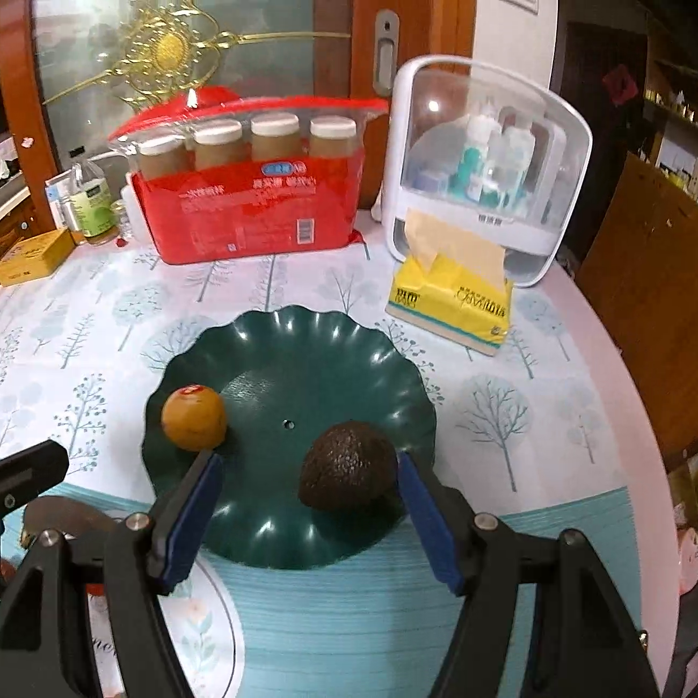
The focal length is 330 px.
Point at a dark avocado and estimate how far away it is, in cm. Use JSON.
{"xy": [349, 466], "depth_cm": 19.8}
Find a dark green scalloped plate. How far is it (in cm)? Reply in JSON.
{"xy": [292, 371], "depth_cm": 30.5}
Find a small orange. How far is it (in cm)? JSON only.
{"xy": [194, 413], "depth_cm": 22.5}
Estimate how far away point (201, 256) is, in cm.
41.9
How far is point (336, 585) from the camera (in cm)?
19.7
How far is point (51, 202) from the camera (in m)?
0.455
